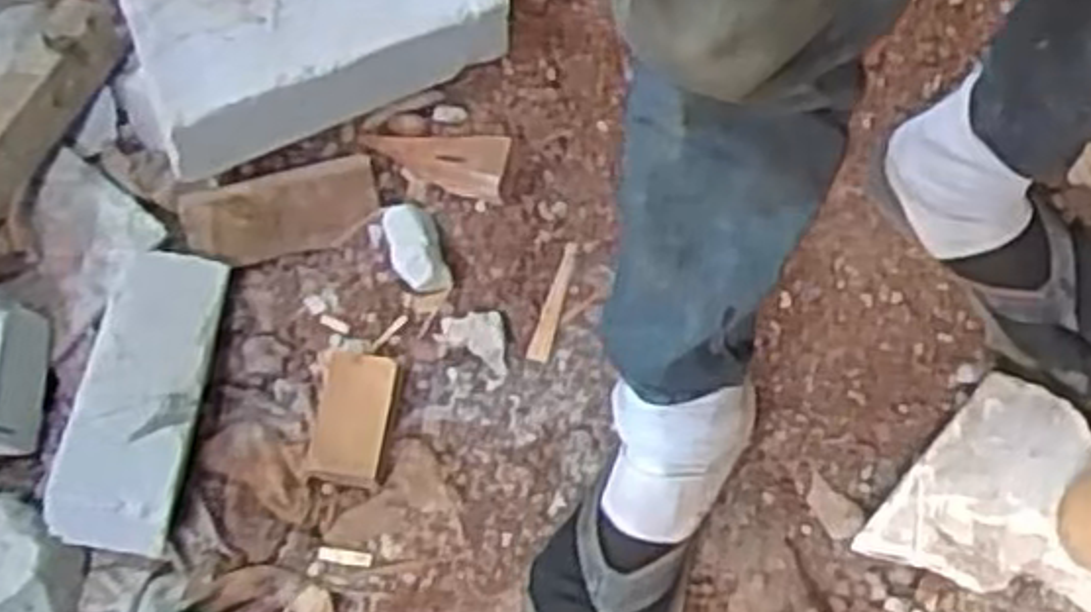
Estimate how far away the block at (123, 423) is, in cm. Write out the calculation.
Opposite edges: (170, 252), (97, 550)
Actual span ≈ 22.2 cm
Span in the image = sqrt((170 - 97)^2 + (550 - 252)^2) = 307 px
Focal length ≈ 1310 px
Distance = focal length * actual span / span in the image = 1310 * 22.2 / 307 = 94.7 cm
